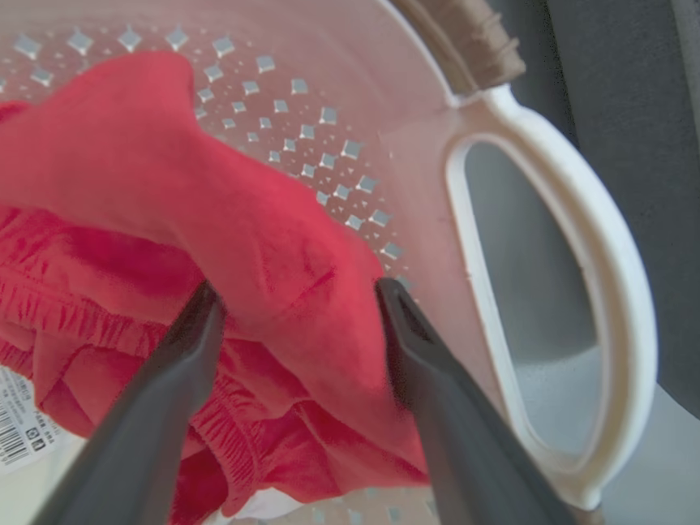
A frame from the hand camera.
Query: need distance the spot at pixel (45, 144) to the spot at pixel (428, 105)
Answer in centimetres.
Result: 9.5cm
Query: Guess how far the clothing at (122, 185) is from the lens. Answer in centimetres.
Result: 9.1cm
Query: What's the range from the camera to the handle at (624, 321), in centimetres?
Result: 8.0cm
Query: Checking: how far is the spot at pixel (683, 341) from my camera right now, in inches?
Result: 9.6in
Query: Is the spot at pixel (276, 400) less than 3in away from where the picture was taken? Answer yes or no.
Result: No
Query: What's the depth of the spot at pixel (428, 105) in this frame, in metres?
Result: 0.090m
